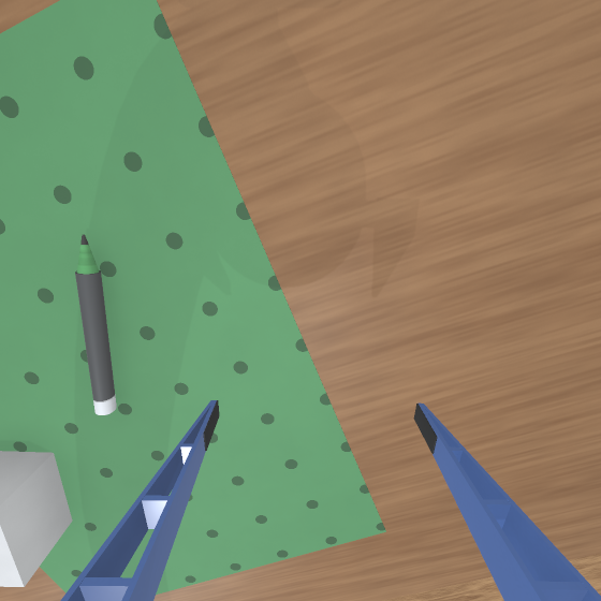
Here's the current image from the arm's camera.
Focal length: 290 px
Between the surface at x=293, y=534 and the block seen at x=29, y=513, the more distant from the lens is the surface at x=293, y=534.
The camera depth at the marker seen at x=96, y=331 is 20 cm.
The surface at x=189, y=146 sits 17 cm from the camera.
